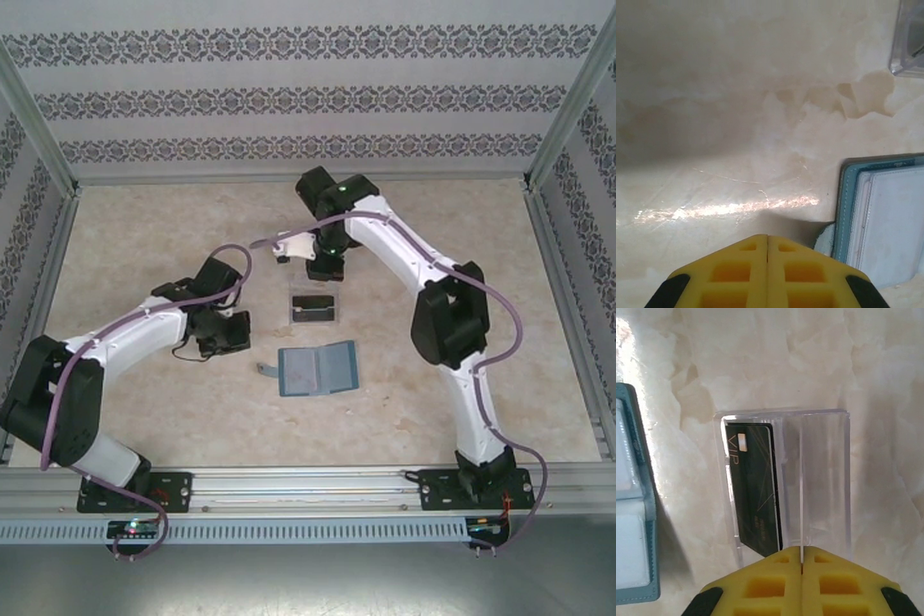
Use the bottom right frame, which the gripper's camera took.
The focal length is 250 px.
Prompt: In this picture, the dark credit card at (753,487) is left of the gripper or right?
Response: left

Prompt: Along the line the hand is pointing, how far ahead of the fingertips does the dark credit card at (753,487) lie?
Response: Roughly 6.6 centimeters.

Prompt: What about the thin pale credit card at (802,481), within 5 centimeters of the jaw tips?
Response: nope

